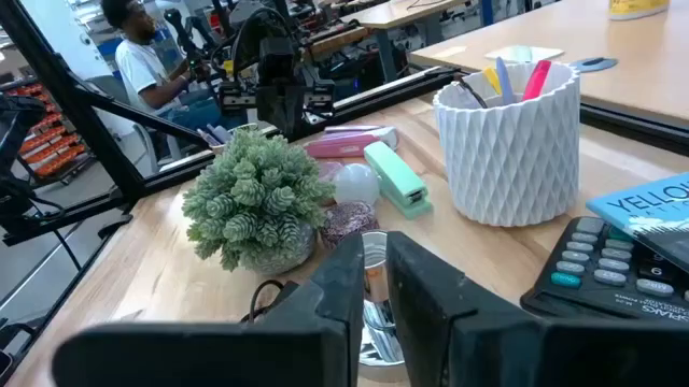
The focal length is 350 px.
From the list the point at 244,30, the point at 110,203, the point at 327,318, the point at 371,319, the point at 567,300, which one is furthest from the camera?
the point at 110,203

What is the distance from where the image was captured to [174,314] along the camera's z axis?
0.361m

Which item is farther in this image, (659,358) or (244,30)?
(244,30)

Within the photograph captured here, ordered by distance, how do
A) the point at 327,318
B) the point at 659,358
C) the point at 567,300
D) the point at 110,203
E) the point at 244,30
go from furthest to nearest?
the point at 110,203
the point at 244,30
the point at 567,300
the point at 327,318
the point at 659,358

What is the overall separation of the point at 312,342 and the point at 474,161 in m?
0.290

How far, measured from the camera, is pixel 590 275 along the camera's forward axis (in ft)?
0.743

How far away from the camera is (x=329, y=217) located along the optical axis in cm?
35.4

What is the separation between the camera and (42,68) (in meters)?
0.587

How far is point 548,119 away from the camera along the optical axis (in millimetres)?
264

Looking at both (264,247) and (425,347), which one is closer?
(425,347)

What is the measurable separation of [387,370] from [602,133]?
38.1 cm

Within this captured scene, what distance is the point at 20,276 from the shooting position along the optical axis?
2.134m

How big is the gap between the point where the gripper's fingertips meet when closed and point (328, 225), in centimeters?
23.7

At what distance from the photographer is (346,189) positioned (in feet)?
1.288

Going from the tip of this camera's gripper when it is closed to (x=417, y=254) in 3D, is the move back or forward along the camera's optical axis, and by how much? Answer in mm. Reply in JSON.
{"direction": "back", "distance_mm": 21}

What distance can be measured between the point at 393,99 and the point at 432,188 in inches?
14.35

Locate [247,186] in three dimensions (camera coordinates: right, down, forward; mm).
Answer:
(-79, -5, 285)

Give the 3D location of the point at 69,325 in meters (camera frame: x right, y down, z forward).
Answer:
(-0.315, 0.152, 0.399)

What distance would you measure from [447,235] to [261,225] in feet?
0.582

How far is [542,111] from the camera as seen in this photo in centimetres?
26.0

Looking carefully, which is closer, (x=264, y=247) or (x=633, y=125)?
(x=264, y=247)

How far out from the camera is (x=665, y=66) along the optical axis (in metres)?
0.534

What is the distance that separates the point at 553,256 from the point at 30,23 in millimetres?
797

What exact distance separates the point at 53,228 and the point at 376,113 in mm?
704

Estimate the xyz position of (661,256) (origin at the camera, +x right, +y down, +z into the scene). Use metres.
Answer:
(0.207, 0.042, 0.228)

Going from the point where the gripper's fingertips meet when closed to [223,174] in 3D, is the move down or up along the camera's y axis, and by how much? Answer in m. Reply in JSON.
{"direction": "up", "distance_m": 0.034}

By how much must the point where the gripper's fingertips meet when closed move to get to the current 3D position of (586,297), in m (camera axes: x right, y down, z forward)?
(0.135, 0.045, 0.102)
